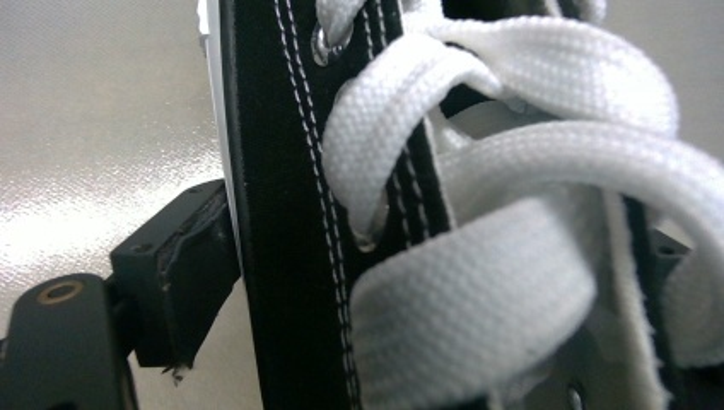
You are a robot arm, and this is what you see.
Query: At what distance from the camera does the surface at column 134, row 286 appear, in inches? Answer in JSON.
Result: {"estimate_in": 2.8}
